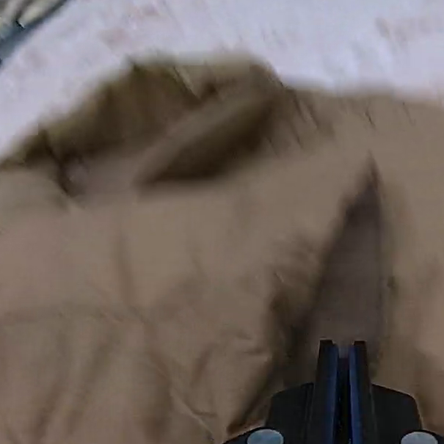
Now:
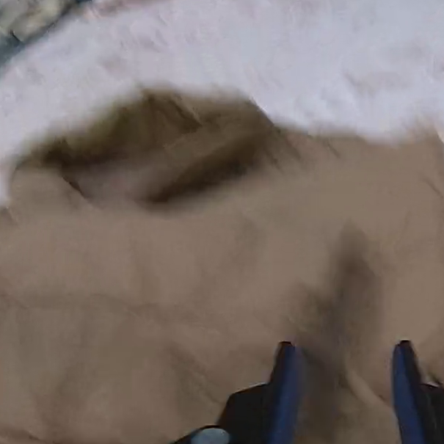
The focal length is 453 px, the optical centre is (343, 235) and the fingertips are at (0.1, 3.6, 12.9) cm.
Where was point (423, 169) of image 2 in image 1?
out of view
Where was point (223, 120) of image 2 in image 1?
[225, 88]
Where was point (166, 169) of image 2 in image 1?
[163, 153]
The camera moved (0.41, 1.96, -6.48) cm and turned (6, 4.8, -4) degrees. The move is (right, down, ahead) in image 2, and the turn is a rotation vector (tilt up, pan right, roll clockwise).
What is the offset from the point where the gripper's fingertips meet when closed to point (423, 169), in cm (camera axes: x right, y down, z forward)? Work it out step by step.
Same point in image 1: out of view, so can't triangulate
Depth by eye ≈ 26.0 cm
Right of the camera = (x − centre x) × depth / focal length = (423 − 343) × 26.0 / 453 = 4.6 cm
Down from the camera = (y − centre y) × depth / focal length = (169 − 235) × 26.0 / 453 = -3.8 cm
Offset = (right, down, depth) − fingertips = (4.6, -3.8, 26.0) − (0.1, 3.6, 12.9) = (4.5, -7.4, 13.1) cm
Between the fingers? no
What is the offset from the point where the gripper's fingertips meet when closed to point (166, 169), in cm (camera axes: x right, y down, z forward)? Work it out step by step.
Same point in image 1: (163, 153)
Lens distortion: large, but it mostly cancels out here
Without the rotation = (163, 153) rotated by (-6, -4.8, 4) degrees = (125, 185)
Parallax in x = 125 − 166 = -41 px
Pixels from centre = 125 − 343 = -218 px
Depth = (focal length × move right − pixels from centre × move ahead) / parallax = (453 × 0.41 − (-218) × (-6.48)) / (-41) = (185.73 − 1412.64) / (-41) = -1226.91 / (-41) = 29.9 cm
Right of the camera ≈ -12.4 cm
Down from the camera ≈ -4.6 cm
Offset = (right, down, depth) − fingertips = (-12.4, -4.6, 29.9) − (0.1, 3.6, 12.9) = (-12.5, -8.2, 17.0) cm
Between the fingers? no
